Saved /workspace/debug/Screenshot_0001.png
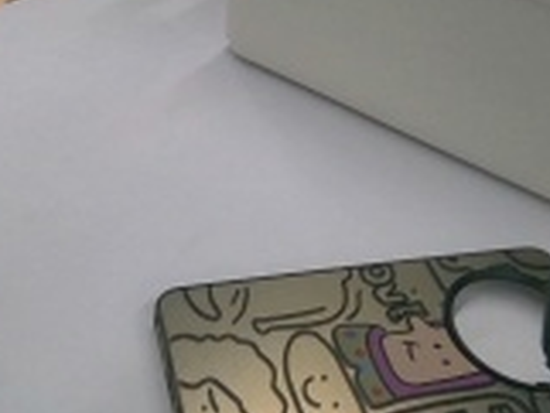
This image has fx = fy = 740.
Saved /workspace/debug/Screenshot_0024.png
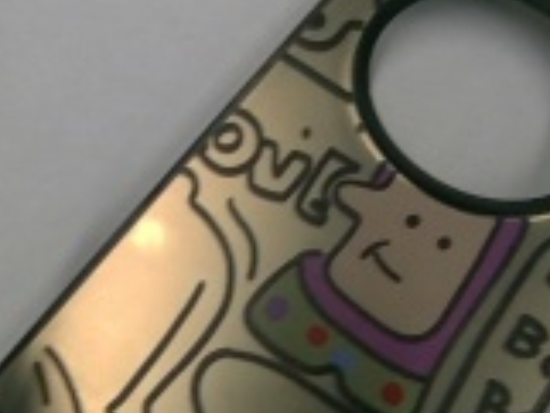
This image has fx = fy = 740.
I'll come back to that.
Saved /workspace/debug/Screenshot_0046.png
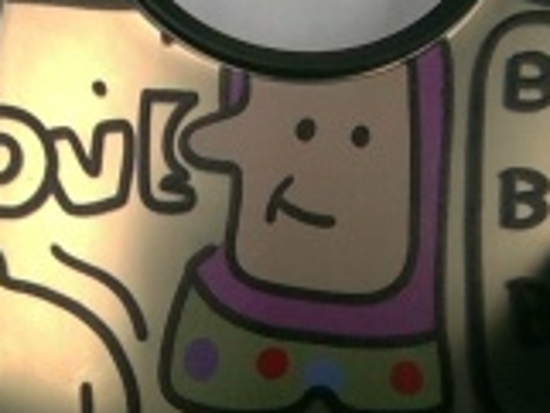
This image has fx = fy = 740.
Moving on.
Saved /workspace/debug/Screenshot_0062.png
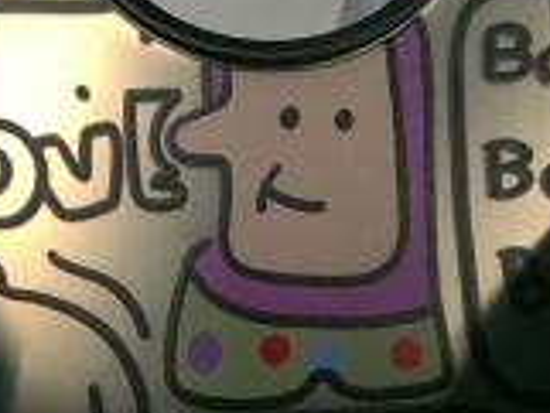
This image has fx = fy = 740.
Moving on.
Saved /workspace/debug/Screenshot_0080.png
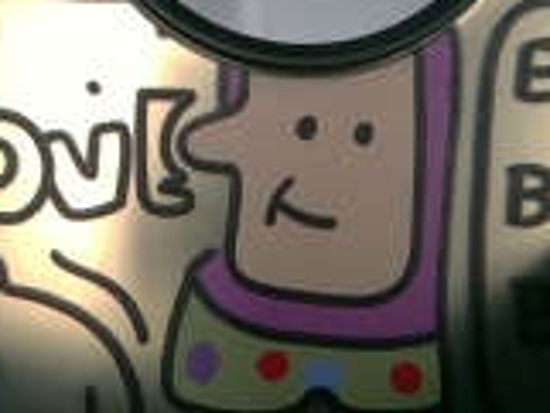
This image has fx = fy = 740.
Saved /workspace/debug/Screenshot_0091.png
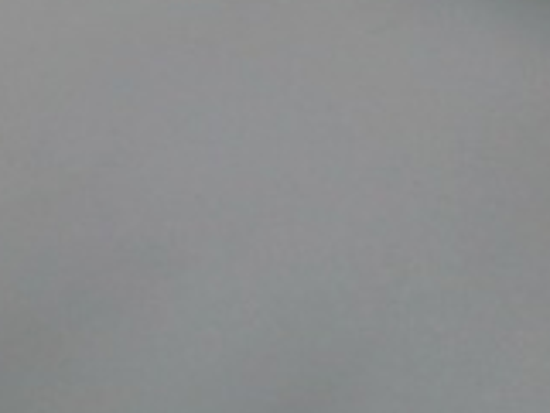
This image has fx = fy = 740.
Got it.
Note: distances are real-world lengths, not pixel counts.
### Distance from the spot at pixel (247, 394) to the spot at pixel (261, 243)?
About 5.5 cm.

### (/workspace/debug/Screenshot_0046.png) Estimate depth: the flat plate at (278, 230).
About 8.2 cm.

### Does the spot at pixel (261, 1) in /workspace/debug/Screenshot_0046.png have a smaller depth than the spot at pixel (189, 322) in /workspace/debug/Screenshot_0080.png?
No.

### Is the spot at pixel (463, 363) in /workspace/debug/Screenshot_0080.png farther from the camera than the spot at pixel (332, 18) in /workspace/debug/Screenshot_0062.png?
No.

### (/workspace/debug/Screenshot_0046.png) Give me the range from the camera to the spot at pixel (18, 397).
About 7.7 cm.

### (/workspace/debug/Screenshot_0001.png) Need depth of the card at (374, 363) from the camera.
About 25.3 cm.

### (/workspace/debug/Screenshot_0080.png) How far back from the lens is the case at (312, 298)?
About 8.4 cm.

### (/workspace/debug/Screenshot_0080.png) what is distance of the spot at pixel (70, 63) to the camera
About 8.4 cm.

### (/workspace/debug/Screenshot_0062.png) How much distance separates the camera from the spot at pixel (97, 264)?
About 8.2 cm.

